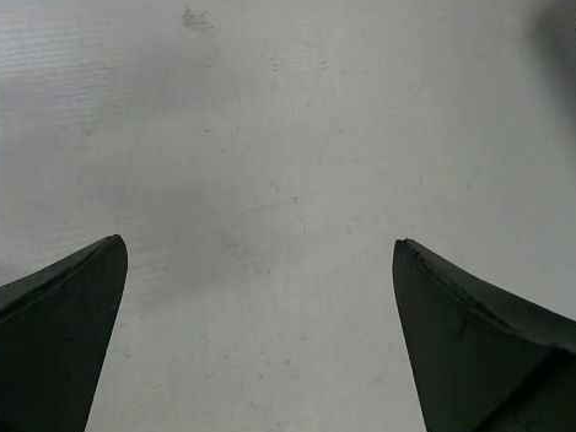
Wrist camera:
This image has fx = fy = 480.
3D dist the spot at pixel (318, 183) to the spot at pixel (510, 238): 0.229 meters
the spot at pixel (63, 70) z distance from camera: 0.255 meters
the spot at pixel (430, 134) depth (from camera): 0.393 meters
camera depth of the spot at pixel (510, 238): 0.467 meters
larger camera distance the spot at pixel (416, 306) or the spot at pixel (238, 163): The spot at pixel (238, 163)
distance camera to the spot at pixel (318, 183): 0.348 meters
